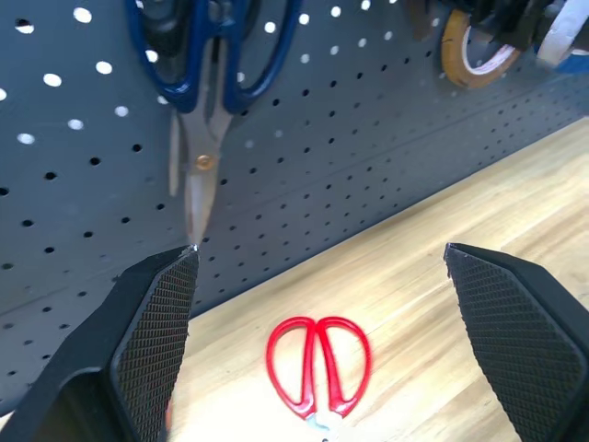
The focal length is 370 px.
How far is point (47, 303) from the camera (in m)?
0.25
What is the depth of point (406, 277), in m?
0.35
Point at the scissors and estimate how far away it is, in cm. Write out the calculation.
Position in the image: (340, 407)
Endpoints: (270, 336), (363, 394)
Span in pixels = √((363 - 270)² + (394 - 336)²) = 110 px
Actual span ≈ 8.7 cm
Distance = focal length · actual span / span in pixels = 370 · 8.7 / 110 = 29.3 cm
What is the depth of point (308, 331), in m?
0.31
